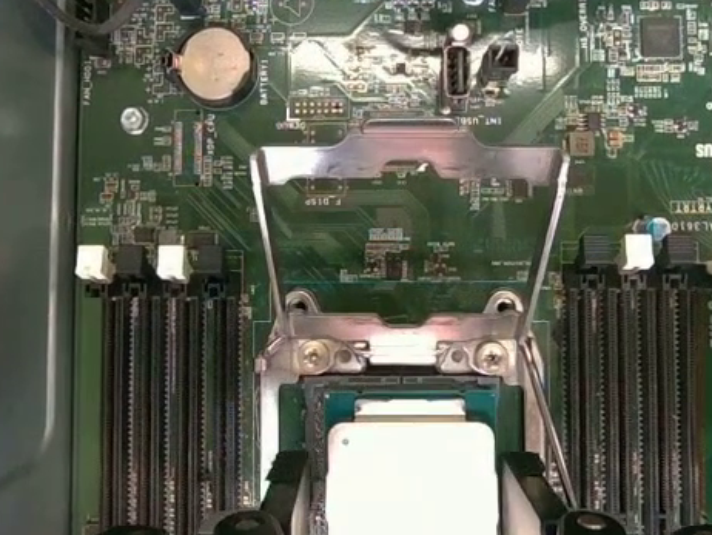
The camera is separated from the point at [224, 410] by 16.7 cm.
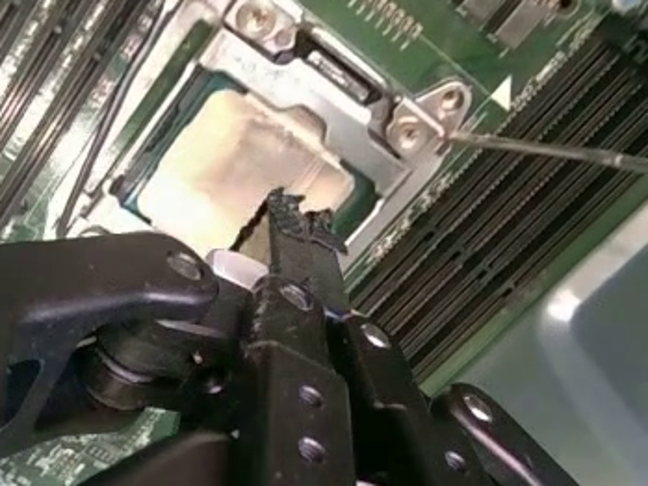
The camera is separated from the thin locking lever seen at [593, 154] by 19.8 cm.
